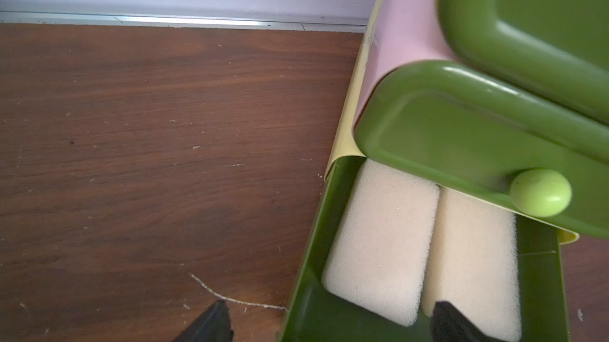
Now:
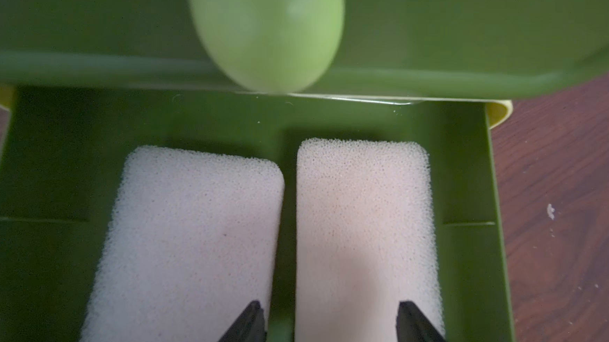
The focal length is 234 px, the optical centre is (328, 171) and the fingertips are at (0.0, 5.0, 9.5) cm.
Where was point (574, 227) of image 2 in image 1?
[596, 333]
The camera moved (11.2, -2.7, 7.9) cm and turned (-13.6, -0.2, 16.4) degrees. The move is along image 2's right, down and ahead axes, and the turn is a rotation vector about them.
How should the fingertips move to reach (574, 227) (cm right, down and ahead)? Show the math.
Match in image 1: (596, 333)
Lens distortion: small, but non-square pixels can throw off triangulation
Depth ≈ 17.0 cm
Right of the camera ≈ 18.0 cm
Down from the camera ≈ 3.8 cm
From the fingertips = (right, down, depth) - fingertips = (18.0, 3.8, 17.0) - (0.0, 5.0, 9.5) = (18.0, -1.2, 7.5) cm
Is that point where the fingertips would close? no
